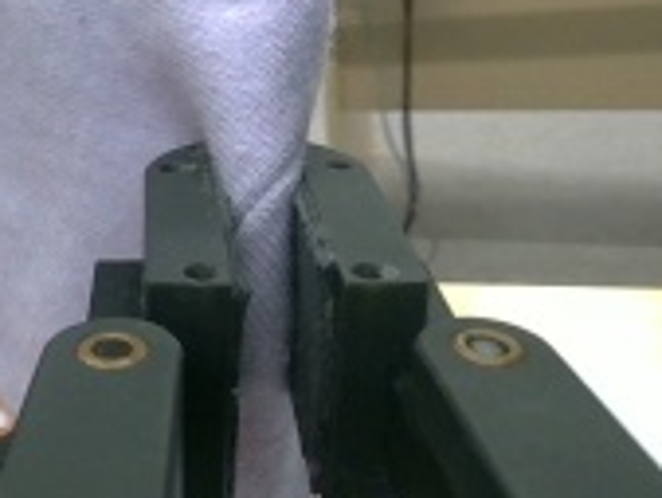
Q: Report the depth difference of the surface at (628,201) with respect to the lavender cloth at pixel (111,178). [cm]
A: roughly 177 centimetres
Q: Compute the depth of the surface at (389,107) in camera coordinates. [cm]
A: roughly 147 centimetres
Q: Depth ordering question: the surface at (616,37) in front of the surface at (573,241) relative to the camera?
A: yes
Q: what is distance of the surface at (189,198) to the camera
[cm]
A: roughly 9 centimetres
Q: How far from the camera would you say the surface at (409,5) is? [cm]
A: roughly 138 centimetres
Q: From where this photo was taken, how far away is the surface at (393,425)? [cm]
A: roughly 8 centimetres
